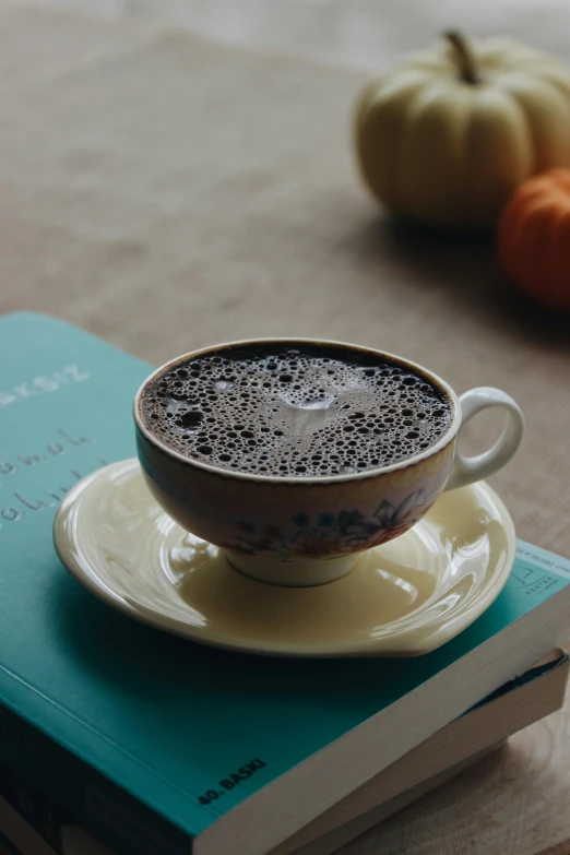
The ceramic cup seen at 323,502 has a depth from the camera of 449mm.
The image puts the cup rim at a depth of 446mm.
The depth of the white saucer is 475mm.
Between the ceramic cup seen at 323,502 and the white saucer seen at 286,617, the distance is 45mm.
